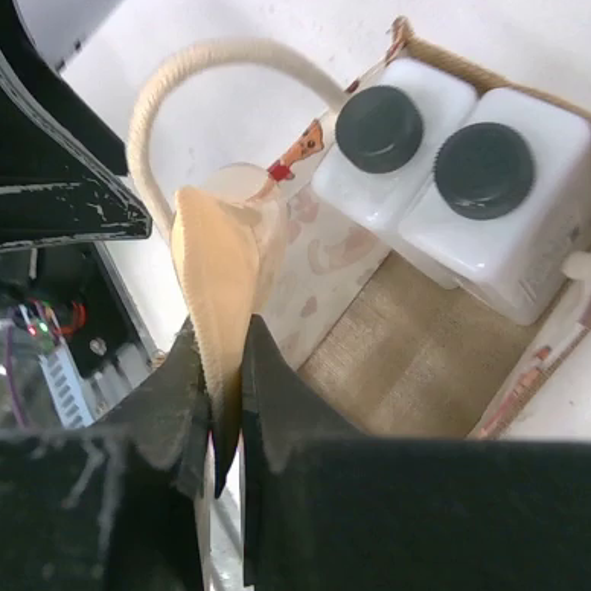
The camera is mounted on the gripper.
Depth estimate for the dark grey cap at (378, 125), please. Answer in centimetres. No need to be exact. Just the number.
Answer: 24
Depth estimate for the white bottle at (507, 206), please. Answer in centimetres. No need to be exact. Just the number.
Answer: 22
width of the dark grey cap at (378, 125) (centimetres)? No need to be exact. Just the number.
Answer: 3
